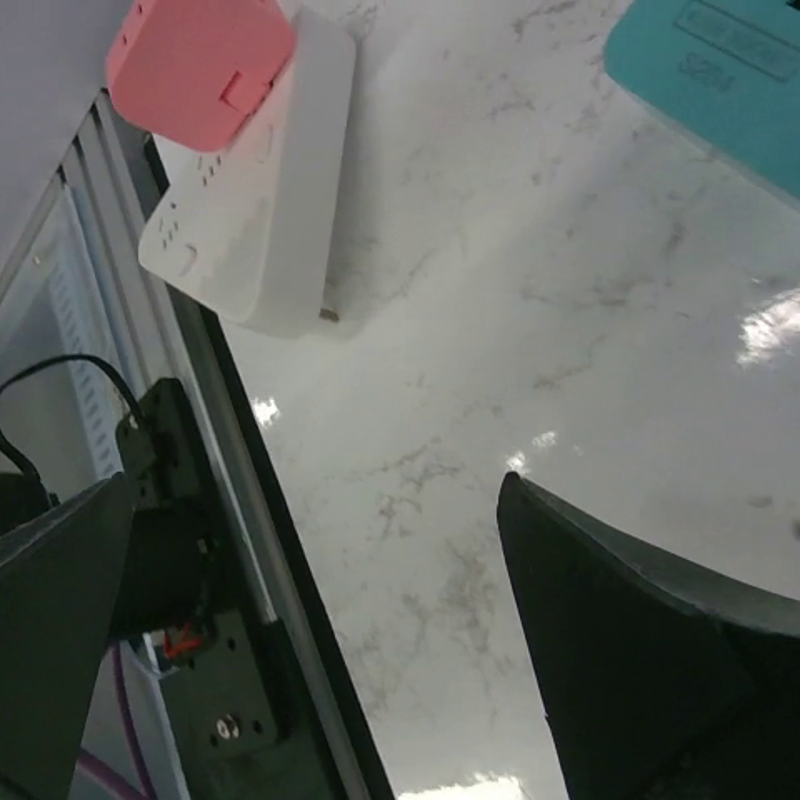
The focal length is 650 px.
<question>Suppose the blue charger near (755, 75) got nudged directly toward the white socket strip near (237, 234). Would it move to the left or right in the image?
A: right
B: left</question>
<answer>B</answer>
<question>If this photo were rotated a quarter turn anticlockwise, which part would the blue charger near (755, 75) end up in, bottom or top?
A: bottom
B: top</question>
<answer>B</answer>
<question>Hit the white socket strip near (237, 234) sideways toward the nearest side edge of the frame. Which way is that, left or right?
A: left
B: right</question>
<answer>A</answer>
<question>Making a collage where they overlap and the real depth order is kept, which of the blue charger near (755, 75) or the white socket strip near (237, 234) goes behind?
A: the blue charger
B: the white socket strip</question>
<answer>B</answer>
